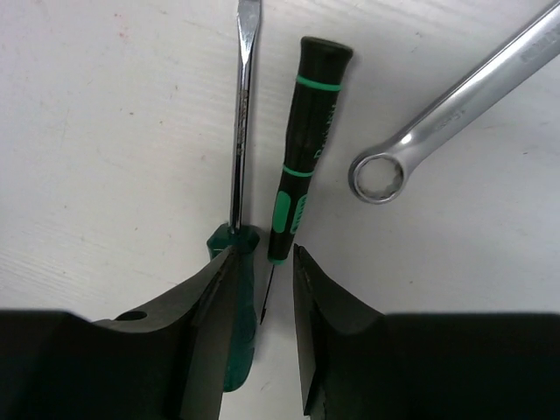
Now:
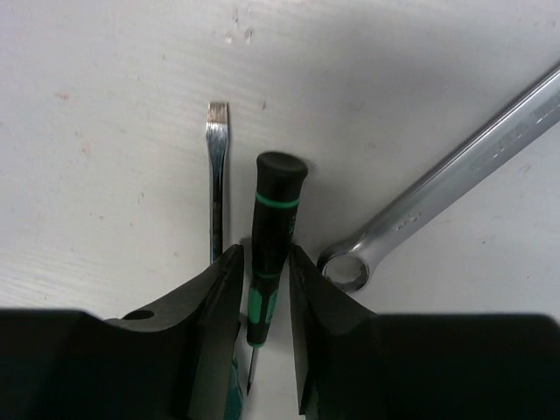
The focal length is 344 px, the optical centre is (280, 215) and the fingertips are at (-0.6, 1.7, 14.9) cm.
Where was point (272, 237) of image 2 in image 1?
[309, 126]
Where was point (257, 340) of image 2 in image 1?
[279, 256]
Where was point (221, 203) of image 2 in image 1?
[248, 93]
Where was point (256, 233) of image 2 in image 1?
[293, 120]
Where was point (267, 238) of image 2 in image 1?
[304, 127]
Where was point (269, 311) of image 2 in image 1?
[295, 220]
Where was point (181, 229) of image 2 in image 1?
[208, 126]
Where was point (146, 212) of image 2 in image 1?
[177, 107]
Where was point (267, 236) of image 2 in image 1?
[304, 125]
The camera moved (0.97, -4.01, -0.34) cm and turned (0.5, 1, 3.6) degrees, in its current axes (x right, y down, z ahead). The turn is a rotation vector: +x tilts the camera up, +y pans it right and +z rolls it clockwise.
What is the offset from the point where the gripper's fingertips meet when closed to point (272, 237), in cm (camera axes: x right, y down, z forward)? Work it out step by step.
In image 1: (309, 126)
Lens distortion: small
Corrected for the turn = (309, 126) rotated by (-0.5, -1, -3.6) degrees = (297, 128)
Parallax in y = 128 - 237 = -109 px
Pixels from centre = 128 - 215 = -87 px
Depth = (focal length * move down - pixels from centre * move ahead) / parallax = (344 * (-4.01) - (-87) * (-0.34)) / (-109) = (-1379.44 - 29.58) / (-109) = -1409.02 / (-109) = 12.9 cm
Right of the camera = (x - centre x) * depth / focal length = (272 - 280) * 12.9 / 344 = -0.3 cm
Down from the camera = (y - centre y) * depth / focal length = (237 - 215) * 12.9 / 344 = 0.8 cm
From the fingertips = (right, down, depth) - fingertips = (-0.3, 0.8, 12.9) - (-0.6, 1.7, 14.9) = (0.3, -0.9, -2.0) cm
Between the fingers? no
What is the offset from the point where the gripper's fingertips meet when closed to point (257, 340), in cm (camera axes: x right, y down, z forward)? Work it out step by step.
In image 1: (279, 256)
Lens distortion: small
Corrected for the turn = (279, 256) rotated by (-0.5, -1, -3.6) degrees = (276, 259)
Parallax in y = 259 - 340 = -81 px
Pixels from centre = 259 - 215 = 44 px
Depth = (focal length * move down - pixels from centre * move ahead) / parallax = (344 * (-4.01) - 44 * (-0.34)) / (-81) = (-1379.44 - (-14.96)) / (-81) = -1364.48 / (-81) = 16.8 cm
Right of the camera = (x - centre x) * depth / focal length = (257 - 280) * 16.8 / 344 = -1.1 cm
Down from the camera = (y - centre y) * depth / focal length = (340 - 215) * 16.8 / 344 = 6.1 cm
From the fingertips = (right, down, depth) - fingertips = (-1.1, 6.1, 16.8) - (-0.6, 1.7, 14.9) = (-0.5, 4.4, 1.9) cm
Between the fingers? no
